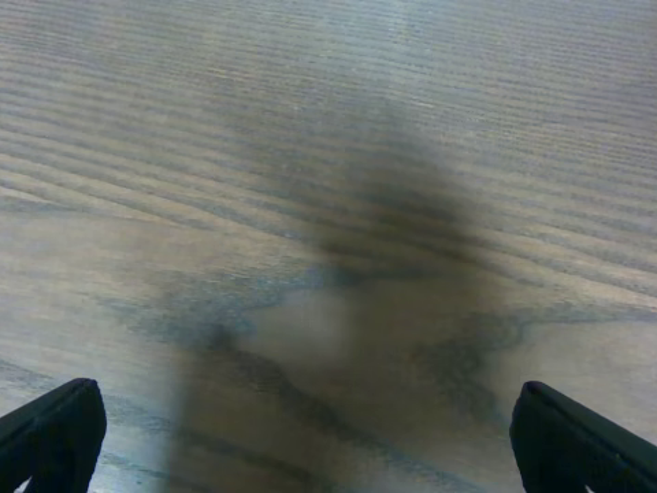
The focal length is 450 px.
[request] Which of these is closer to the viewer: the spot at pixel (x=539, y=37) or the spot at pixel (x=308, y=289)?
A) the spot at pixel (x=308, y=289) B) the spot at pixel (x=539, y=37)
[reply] A
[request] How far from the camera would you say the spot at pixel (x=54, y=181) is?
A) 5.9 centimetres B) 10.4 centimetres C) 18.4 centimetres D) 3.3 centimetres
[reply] C
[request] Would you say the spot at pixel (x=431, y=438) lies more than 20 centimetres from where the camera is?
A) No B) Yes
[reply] A
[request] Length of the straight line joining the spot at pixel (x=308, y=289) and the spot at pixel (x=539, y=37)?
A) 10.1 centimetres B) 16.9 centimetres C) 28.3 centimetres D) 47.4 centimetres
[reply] B
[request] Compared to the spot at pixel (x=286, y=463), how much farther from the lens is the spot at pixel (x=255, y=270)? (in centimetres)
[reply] 2.3 centimetres
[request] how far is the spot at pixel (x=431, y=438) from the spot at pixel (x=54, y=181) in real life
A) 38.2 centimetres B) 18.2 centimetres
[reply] B
